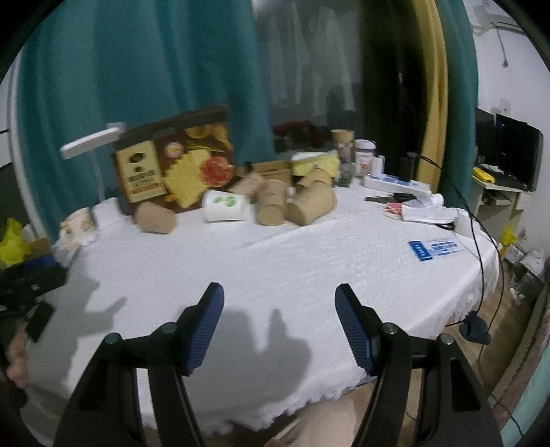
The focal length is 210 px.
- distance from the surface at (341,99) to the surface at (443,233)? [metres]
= 1.169
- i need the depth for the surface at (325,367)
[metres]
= 0.180
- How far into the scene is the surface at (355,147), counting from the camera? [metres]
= 0.576
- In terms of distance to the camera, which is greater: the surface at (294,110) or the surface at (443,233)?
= surface at (294,110)
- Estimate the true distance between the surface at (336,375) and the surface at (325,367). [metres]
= 0.016
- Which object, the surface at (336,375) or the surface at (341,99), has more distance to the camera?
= surface at (341,99)
